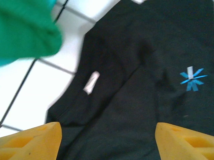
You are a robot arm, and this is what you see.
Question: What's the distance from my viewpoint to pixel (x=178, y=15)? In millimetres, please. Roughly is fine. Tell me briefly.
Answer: That's 288 mm.

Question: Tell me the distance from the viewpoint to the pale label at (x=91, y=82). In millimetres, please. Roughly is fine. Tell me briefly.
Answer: 210 mm, roughly.

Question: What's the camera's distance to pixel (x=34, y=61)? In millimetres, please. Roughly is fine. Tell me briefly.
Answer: Roughly 193 mm.

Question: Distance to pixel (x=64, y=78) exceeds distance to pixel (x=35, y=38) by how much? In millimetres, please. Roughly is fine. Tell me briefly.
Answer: Around 113 mm deeper.

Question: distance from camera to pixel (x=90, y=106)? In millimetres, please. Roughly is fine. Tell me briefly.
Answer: Roughly 204 mm.

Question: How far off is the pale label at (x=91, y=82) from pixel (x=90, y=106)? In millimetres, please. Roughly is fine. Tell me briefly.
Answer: It's about 37 mm.

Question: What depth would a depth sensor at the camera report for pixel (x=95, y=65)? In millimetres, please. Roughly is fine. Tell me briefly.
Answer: Roughly 215 mm from the viewpoint.

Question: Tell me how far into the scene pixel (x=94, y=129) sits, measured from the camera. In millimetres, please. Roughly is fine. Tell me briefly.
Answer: Around 201 mm.

